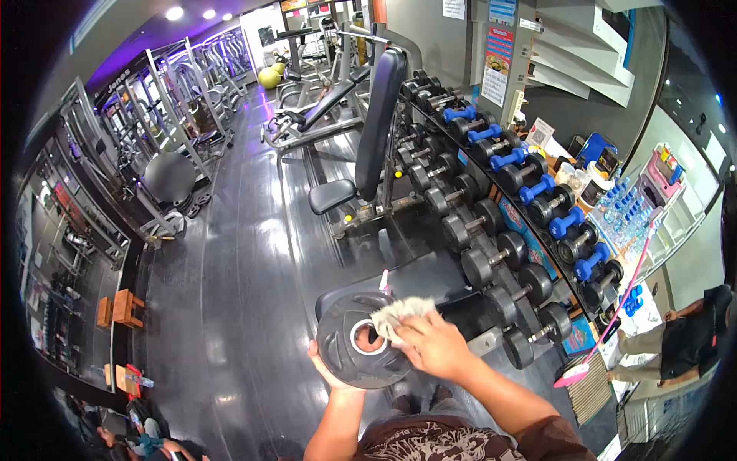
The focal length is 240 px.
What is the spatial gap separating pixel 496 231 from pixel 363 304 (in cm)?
94.6

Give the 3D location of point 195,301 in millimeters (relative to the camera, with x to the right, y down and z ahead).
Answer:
(-1775, 671, 1710)

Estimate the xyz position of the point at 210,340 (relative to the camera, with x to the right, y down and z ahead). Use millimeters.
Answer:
(-1440, 917, 1480)

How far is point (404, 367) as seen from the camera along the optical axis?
0.36 meters

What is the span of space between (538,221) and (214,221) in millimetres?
3140

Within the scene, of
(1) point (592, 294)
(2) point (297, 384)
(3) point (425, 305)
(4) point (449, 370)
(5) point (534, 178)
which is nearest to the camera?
(4) point (449, 370)

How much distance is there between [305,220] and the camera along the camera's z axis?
215.7 cm

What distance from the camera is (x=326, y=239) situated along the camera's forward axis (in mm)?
2005

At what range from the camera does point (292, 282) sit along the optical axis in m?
1.75

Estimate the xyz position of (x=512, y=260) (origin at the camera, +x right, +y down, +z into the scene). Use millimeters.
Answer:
(649, 135, 1018)

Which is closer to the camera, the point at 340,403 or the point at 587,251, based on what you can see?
the point at 340,403

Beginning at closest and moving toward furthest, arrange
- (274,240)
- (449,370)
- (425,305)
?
(449,370), (425,305), (274,240)

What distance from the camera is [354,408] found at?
1.127ft

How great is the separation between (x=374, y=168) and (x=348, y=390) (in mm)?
1252

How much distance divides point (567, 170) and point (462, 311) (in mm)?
1198

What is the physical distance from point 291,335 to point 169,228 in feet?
7.55

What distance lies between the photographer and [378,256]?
184.2 cm

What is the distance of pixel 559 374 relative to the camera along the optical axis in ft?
3.73

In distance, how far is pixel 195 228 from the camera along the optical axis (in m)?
2.31

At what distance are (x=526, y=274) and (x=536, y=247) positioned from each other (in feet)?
3.04

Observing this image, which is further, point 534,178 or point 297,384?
point 297,384

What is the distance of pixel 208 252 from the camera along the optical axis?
2.09 meters
